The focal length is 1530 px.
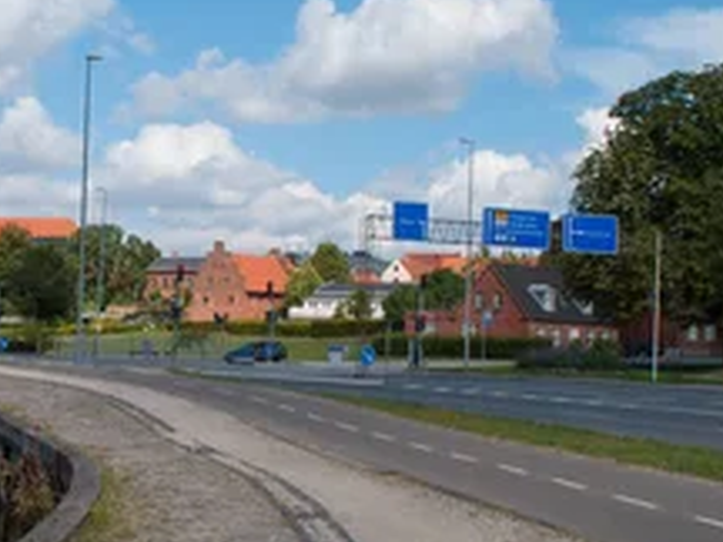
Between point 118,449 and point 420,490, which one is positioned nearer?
point 420,490

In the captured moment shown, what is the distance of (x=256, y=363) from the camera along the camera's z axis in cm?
7586

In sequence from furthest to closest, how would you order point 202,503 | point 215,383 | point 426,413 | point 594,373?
point 594,373 > point 215,383 > point 426,413 > point 202,503

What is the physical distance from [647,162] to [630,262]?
16.2 ft

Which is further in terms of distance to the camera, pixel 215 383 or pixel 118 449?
pixel 215 383

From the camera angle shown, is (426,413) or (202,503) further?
(426,413)

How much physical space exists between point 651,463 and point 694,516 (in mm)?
5815

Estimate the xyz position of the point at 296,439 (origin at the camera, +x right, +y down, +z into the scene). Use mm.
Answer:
(-1089, 2783, 25338)

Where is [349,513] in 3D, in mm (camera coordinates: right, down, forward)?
(-130, 2413, 15384)

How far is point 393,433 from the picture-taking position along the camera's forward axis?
2778 cm

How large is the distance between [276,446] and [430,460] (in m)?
2.72

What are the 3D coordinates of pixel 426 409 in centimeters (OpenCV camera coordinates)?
(136, 299, 3348)

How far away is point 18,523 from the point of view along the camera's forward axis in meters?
22.5

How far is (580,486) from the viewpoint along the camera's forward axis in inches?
739

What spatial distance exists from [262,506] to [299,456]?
629 centimetres

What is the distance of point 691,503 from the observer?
17.1 metres

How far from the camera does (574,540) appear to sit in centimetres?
1370

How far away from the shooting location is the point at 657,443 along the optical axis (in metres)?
25.1

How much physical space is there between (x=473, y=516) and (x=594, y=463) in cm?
722

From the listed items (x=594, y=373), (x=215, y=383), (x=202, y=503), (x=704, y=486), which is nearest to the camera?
(x=202, y=503)

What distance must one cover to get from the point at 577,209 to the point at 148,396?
46533 millimetres

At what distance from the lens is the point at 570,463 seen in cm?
2216

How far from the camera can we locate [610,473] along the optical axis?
2064 cm
